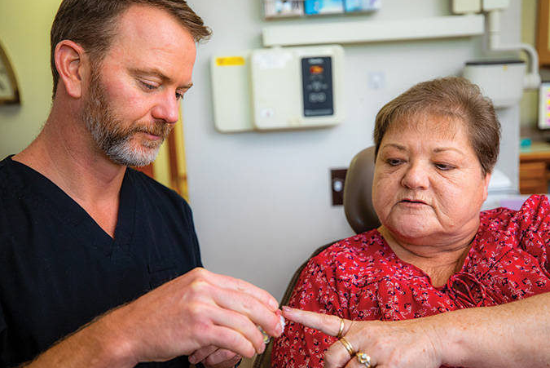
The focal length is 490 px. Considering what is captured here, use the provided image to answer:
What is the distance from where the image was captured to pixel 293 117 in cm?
217

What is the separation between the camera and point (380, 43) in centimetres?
222

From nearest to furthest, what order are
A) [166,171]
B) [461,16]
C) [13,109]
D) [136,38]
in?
[136,38] < [461,16] < [13,109] < [166,171]

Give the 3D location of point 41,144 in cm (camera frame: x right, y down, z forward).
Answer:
(-53, -9, 112)

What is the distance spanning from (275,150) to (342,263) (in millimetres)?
1104

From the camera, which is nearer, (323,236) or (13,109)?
(323,236)

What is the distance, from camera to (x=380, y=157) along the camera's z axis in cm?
130

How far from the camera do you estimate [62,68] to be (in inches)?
43.8

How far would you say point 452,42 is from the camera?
7.33 feet

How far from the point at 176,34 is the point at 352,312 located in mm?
769

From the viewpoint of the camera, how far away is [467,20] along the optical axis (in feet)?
6.97

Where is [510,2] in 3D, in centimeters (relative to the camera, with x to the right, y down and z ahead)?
(108, -84, 222)

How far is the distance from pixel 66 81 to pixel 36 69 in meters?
1.99

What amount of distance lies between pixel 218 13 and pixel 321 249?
122cm

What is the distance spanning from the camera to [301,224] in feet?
7.68

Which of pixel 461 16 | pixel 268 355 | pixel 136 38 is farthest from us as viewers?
pixel 461 16

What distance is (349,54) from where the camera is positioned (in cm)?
223

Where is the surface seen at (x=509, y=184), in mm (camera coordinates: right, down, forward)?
(975, 0, 2000)

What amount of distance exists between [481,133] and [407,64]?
1.10 meters

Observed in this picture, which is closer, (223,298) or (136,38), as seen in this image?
(223,298)

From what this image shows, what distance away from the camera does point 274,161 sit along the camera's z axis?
7.51 ft

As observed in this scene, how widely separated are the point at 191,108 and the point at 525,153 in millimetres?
2604

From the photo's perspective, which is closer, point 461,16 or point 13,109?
point 461,16
